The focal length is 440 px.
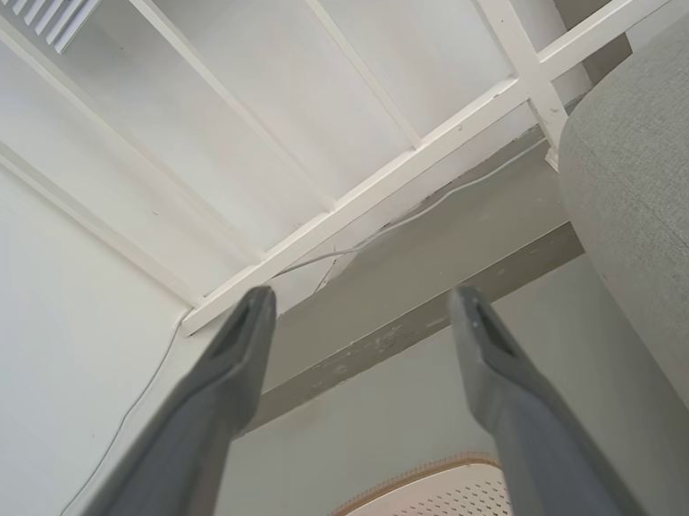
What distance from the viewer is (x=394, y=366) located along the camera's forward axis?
2.657 feet

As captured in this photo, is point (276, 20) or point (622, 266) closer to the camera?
point (622, 266)

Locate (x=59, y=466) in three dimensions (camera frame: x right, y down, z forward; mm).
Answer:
(-579, 425, 868)

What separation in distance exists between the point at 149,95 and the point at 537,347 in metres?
0.902

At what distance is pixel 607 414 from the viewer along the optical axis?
1.669ft

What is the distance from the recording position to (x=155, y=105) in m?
0.950

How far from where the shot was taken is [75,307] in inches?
34.18

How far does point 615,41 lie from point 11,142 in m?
1.126

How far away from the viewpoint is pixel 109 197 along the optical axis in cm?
89.1

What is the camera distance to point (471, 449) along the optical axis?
23.48 inches

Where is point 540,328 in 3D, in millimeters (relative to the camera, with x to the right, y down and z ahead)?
(294, 106, 651)

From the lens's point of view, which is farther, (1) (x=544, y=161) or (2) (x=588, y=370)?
(1) (x=544, y=161)

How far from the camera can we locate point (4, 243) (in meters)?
0.802

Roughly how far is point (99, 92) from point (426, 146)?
710 millimetres

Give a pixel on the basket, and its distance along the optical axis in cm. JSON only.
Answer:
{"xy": [436, 502], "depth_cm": 48.7}

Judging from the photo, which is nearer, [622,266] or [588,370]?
[622,266]

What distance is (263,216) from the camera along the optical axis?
1106 millimetres

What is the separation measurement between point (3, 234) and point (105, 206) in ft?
0.602
